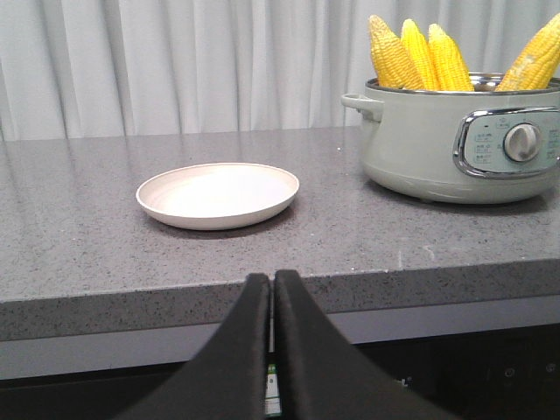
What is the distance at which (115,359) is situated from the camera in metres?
0.400

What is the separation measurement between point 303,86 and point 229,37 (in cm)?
19.0

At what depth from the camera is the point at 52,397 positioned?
40.3 centimetres

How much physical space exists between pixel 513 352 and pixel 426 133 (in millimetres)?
244

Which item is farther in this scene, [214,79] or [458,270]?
[214,79]

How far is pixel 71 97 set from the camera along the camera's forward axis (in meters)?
0.940

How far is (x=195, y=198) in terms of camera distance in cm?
55.3

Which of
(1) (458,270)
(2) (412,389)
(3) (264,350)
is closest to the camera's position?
(3) (264,350)

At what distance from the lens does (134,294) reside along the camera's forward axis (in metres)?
0.371

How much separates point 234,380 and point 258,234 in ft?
1.297

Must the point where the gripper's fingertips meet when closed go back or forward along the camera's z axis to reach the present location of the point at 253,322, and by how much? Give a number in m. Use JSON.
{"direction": "back", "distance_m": 0.032}

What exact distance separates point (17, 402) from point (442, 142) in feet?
1.615

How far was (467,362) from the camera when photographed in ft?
1.472

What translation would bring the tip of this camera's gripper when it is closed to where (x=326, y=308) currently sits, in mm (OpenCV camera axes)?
(52, 76, 277)

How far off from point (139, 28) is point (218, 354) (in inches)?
36.36

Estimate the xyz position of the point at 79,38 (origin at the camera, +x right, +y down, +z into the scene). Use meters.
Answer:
(-0.384, -0.310, 0.881)

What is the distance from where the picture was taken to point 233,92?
0.960 metres

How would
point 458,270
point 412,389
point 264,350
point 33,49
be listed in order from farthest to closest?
point 33,49 → point 412,389 → point 458,270 → point 264,350

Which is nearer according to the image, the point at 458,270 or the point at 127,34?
the point at 458,270

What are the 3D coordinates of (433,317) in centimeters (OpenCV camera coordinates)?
(15.8, 12.1, 42.2)

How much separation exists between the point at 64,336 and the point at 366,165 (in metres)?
0.391

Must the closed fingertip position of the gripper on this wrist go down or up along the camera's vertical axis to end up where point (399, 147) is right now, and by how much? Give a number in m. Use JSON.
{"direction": "up", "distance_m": 0.082}

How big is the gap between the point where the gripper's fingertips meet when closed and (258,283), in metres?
0.014

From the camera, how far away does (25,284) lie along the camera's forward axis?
1.259 ft

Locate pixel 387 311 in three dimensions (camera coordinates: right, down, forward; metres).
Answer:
(0.111, 0.114, 0.414)

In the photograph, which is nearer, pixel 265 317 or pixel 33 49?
pixel 265 317

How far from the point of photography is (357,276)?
15.27 inches
